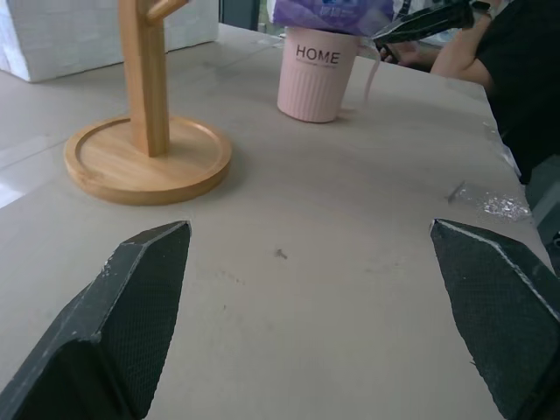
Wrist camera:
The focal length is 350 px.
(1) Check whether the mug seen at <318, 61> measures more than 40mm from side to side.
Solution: yes
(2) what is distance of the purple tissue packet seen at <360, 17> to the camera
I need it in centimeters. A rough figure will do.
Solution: 33cm
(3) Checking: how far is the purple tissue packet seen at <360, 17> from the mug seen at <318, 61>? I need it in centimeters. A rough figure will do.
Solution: 6cm
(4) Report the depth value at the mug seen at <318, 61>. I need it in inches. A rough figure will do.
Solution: 14in
